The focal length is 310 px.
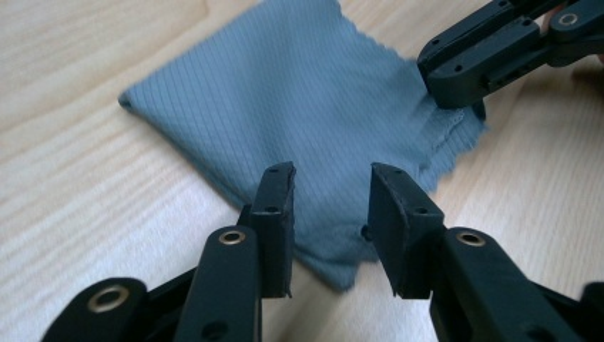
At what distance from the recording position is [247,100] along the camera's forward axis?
13.3 cm

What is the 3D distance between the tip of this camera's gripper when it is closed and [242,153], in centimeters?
3.4

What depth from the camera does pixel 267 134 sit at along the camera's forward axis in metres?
0.12

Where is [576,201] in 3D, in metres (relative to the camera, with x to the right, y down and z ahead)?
(0.125, 0.014, 0.138)

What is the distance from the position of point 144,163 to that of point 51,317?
57 mm

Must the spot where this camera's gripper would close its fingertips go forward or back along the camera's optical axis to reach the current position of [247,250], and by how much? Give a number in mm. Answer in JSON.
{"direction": "back", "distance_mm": 49}

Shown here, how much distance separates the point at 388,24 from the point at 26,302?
0.21 metres

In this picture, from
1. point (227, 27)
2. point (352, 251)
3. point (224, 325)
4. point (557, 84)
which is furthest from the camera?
point (557, 84)

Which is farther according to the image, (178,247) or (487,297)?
(178,247)

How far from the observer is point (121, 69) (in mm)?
143

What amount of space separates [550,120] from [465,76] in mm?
85

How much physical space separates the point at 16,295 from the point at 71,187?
0.04 meters

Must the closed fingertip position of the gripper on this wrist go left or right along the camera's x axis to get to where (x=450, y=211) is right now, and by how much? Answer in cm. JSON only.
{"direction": "right", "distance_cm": 5.1}

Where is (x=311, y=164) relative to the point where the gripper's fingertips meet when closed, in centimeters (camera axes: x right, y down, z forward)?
(-0.7, -0.9, 0.0)

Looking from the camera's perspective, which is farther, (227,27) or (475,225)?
(227,27)

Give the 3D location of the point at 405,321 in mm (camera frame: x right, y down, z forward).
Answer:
(35, 51, 103)

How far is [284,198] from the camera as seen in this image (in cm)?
7.8

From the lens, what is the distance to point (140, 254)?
4.05 inches

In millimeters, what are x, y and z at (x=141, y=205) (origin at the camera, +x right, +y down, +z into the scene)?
(-58, 13, 112)

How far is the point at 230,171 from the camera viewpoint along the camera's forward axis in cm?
11.5

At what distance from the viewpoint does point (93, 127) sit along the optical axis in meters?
0.13

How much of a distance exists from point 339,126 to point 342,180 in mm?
37

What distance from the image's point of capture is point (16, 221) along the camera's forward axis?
0.10 metres

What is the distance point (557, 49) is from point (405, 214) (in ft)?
0.31

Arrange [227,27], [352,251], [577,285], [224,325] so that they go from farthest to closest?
[227,27] > [577,285] > [352,251] > [224,325]

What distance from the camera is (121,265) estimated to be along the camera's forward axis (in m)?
0.10

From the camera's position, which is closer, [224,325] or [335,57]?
[224,325]
